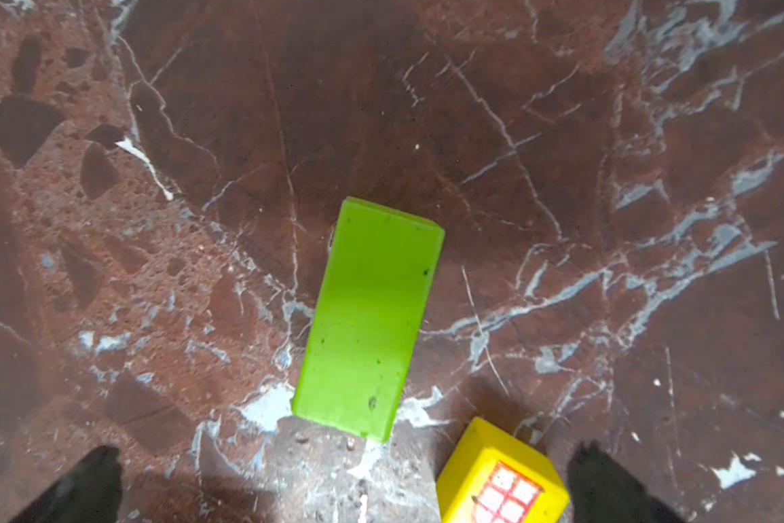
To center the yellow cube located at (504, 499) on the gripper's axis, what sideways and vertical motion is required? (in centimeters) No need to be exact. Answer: Right: 5 centimeters, then down: 5 centimeters.
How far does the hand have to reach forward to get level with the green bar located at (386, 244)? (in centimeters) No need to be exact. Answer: 5 centimeters.
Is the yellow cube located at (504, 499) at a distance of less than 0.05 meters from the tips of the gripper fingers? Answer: no
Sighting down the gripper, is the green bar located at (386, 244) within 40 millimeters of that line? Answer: yes
